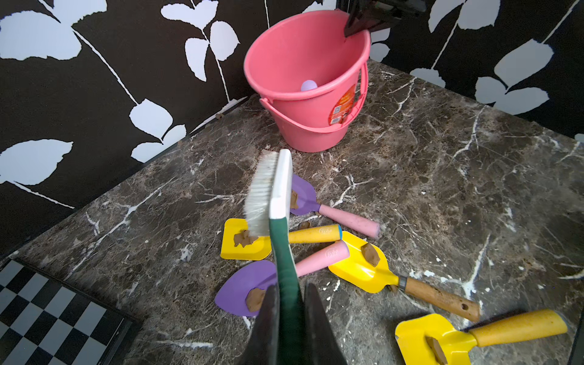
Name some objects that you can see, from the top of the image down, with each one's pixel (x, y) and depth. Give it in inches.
- pink bucket: [355, 85], 13.3 in
- purple shovel: [307, 203], 15.2 in
- brown chunk: [243, 238], 14.0 in
- yellow shovel: [261, 248], 13.8 in
- brown chunk: [370, 254], 12.8 in
- yellow shovel: [355, 269], 12.4 in
- purple shovel: [231, 297], 12.1 in
- brown chunk: [254, 299], 12.1 in
- yellow shovel: [431, 339], 10.3 in
- brown chunk: [433, 344], 10.2 in

